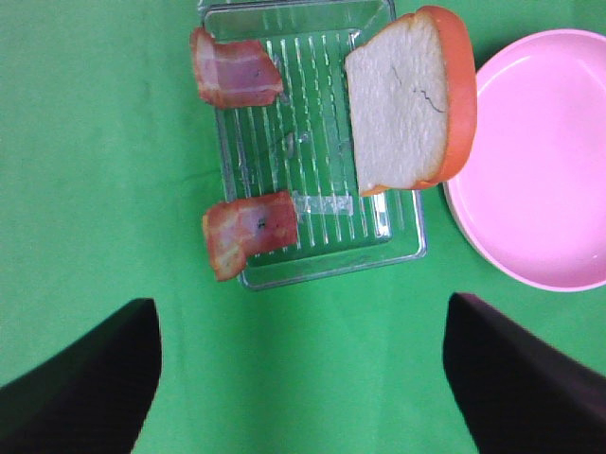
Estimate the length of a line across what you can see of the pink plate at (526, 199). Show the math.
True size ~ 18.9 cm
Edges: (525, 38), (525, 282)
Size in pixels = 282 - 38 = 244 px
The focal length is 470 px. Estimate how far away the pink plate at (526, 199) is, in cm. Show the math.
Depth = focal length * true size / size in pixels = 470 * 18.9 / 244 = 36.4 cm
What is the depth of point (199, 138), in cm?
34.9
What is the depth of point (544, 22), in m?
0.402
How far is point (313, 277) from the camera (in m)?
0.316
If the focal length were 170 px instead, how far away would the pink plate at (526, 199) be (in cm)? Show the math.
Depth = focal length * true size / size in pixels = 170 * 18.9 / 244 = 13.2 cm
